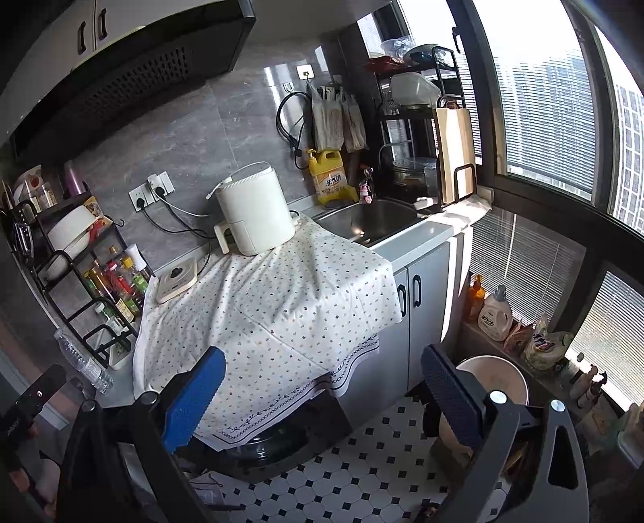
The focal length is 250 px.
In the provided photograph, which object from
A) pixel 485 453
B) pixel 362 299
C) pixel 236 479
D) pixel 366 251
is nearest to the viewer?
pixel 485 453

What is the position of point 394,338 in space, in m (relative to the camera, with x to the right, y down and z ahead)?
(0.242, 0.208, 0.786)

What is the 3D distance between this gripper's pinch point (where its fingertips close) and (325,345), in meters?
0.47

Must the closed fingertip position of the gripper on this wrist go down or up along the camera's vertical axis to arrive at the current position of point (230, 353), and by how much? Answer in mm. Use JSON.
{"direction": "down", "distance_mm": 132}

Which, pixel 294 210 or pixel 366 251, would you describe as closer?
pixel 366 251

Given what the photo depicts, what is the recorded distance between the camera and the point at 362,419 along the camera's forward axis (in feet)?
3.35

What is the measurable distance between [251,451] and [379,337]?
635 mm

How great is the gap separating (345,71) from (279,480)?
200.0 cm

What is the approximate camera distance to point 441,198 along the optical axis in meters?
0.69

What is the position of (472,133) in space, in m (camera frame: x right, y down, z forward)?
(0.504, -0.477, 0.615)

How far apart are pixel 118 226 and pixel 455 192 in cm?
122.7

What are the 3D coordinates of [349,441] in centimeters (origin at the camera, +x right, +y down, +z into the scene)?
(14.3, 84.2, 105.4)

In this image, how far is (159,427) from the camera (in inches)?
2.37

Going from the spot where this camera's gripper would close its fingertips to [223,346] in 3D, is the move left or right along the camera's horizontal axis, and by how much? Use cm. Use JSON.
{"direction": "left", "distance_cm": 21.6}

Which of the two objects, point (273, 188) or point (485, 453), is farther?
point (273, 188)

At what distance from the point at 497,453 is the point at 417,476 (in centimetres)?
123.1

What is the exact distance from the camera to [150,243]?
82.0 centimetres

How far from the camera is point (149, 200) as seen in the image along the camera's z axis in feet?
2.44

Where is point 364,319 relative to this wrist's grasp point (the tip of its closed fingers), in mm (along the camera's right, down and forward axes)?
(105, 73, 481)

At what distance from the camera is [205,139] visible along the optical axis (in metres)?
0.76

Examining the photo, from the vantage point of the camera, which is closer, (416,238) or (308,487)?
(416,238)

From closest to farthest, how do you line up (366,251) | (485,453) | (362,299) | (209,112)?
(485,453) → (362,299) → (366,251) → (209,112)

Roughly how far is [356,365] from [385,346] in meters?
0.13

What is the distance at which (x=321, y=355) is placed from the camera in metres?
0.58

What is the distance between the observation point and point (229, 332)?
536 millimetres

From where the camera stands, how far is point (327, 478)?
904mm

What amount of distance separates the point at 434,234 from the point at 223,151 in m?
0.80
